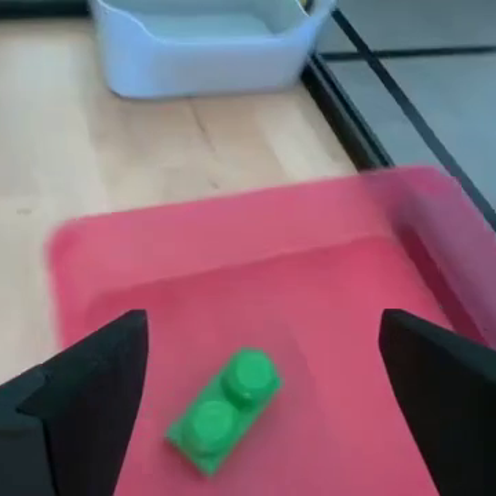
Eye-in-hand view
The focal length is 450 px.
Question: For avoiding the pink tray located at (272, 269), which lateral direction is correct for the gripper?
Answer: Left.

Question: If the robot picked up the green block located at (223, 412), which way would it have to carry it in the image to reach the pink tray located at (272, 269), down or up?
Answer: Up.

